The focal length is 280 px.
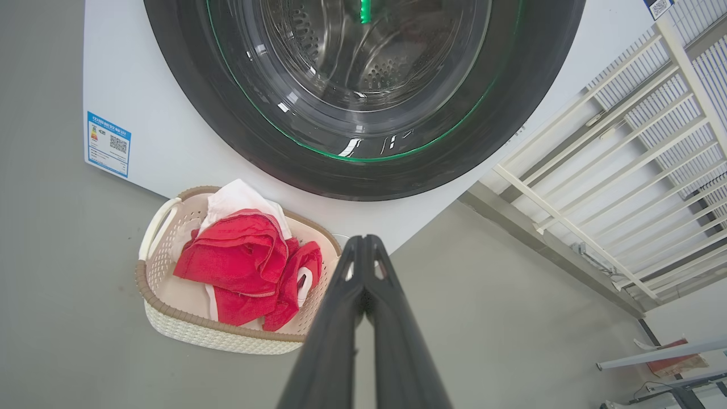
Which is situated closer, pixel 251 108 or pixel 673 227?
pixel 251 108

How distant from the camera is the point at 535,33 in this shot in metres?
0.31

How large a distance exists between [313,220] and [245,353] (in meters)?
0.25

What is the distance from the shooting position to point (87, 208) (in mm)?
422

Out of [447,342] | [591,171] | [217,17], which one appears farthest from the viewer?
[591,171]

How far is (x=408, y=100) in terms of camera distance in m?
0.42

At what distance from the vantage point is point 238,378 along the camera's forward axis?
423 mm

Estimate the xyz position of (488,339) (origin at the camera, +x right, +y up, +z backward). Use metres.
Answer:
(0.416, -0.411, -0.918)

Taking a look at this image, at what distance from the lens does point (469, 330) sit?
2.874 ft

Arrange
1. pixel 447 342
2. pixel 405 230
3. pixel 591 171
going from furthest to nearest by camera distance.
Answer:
pixel 591 171
pixel 447 342
pixel 405 230

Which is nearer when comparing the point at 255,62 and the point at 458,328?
the point at 255,62

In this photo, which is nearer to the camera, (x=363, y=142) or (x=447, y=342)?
(x=363, y=142)

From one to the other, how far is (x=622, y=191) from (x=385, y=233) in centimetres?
177.7

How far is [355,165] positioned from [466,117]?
18.1 centimetres

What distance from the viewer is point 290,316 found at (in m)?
0.48

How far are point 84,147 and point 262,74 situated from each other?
13.84 inches

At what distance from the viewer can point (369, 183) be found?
45.3 cm

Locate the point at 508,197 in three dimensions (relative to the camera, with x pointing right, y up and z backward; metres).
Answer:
(0.855, 0.121, -1.638)

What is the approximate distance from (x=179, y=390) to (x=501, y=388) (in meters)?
0.85

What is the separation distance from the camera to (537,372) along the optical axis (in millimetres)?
989

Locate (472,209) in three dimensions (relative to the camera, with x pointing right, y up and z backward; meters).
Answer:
(0.595, 0.048, -1.527)

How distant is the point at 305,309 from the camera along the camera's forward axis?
1.707 ft

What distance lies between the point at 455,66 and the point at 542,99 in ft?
0.40
